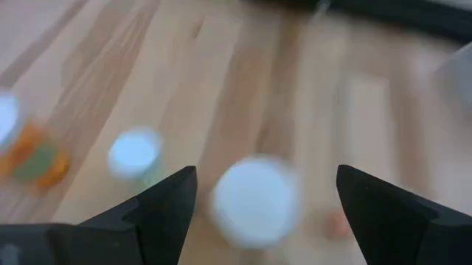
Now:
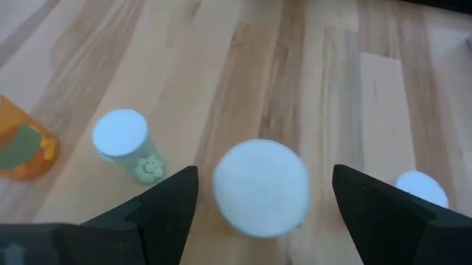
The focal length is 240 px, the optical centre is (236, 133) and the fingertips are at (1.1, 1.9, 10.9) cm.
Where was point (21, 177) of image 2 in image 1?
[35, 188]
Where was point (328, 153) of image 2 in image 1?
[318, 168]
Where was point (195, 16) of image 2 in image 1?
[196, 38]
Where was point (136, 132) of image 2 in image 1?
[148, 153]
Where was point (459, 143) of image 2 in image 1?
[435, 160]
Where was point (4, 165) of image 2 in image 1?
[22, 178]
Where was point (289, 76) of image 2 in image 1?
[285, 94]
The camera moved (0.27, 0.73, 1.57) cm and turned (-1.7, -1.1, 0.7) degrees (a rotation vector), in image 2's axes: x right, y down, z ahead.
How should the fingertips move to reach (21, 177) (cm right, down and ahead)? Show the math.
Match in image 1: (35, 188)
Lens distortion: small
Corrected for the turn = (35, 188) rotated by (1.7, 1.1, -0.7) degrees = (45, 182)
Disparity in x = 45 - 21 = 24 px
Pixels from centre = 45 - 236 = -191 px
Depth = (focal length × move right - pixels from centre × move ahead) / disparity = (240 × 0.27 - (-191) × 1.57) / 24 = (64.8 - (-299.87)) / 24 = 364.67 / 24 = 15.2 cm
Right of the camera ≈ -13.8 cm
Down from the camera ≈ 2.8 cm
Offset = (right, down, depth) - fingertips = (-13.8, 2.8, 15.2) - (1.1, 1.9, 10.9) = (-14.9, 0.9, 4.3) cm
Would closing now pinch that exact spot? no
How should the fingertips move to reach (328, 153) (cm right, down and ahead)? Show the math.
Match in image 1: (318, 168)
Lens distortion: small
Corrected for the turn = (318, 168) rotated by (1.7, 1.1, -0.7) degrees = (323, 160)
Disparity in y = 160 - 153 = 7 px, too small to triangulate
Estimated depth ≈ 19.2 cm
Right of the camera = (x - centre x) × depth / focal length = (328 - 236) × 19.2 / 240 = 7.4 cm
Down from the camera = (y - centre y) × depth / focal length = (153 - 133) × 19.2 / 240 = 1.6 cm
Offset = (right, down, depth) - fingertips = (7.4, 1.6, 19.2) - (1.1, 1.9, 10.9) = (6.3, -0.3, 8.3) cm
Would closing now pinch that exact spot? no
